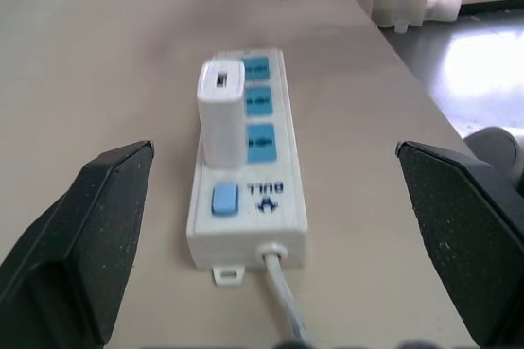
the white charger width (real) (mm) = 23
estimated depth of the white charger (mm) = 182
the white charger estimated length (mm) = 60
